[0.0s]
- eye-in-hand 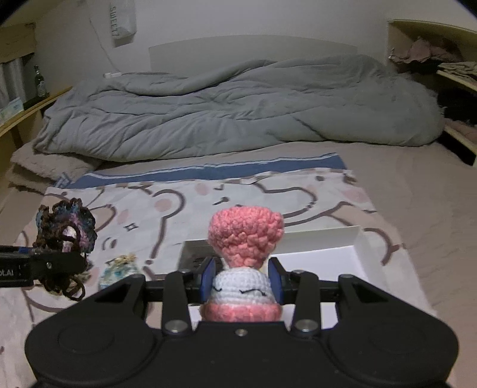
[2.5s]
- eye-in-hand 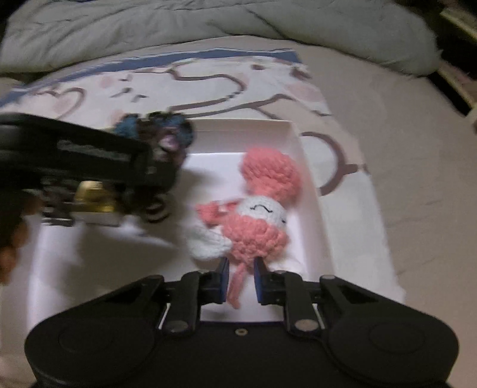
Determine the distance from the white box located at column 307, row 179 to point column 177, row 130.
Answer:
12.4 cm
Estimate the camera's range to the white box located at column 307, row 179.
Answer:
20.1 cm
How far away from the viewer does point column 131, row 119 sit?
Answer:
15.0 cm
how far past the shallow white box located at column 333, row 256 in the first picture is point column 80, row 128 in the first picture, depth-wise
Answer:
24.1 cm
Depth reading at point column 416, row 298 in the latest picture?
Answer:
20.4 cm
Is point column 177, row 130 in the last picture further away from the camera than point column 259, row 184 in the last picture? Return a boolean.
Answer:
false
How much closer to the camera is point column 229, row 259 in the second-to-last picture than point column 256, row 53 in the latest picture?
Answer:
27.7 cm
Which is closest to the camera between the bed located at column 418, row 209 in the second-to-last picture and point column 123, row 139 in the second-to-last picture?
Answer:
the bed located at column 418, row 209 in the second-to-last picture
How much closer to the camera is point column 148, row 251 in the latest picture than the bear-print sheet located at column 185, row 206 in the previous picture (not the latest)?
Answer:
31.0 cm
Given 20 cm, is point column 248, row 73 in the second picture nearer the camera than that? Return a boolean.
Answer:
false
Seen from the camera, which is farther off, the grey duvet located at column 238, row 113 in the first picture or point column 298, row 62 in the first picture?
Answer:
point column 298, row 62 in the first picture
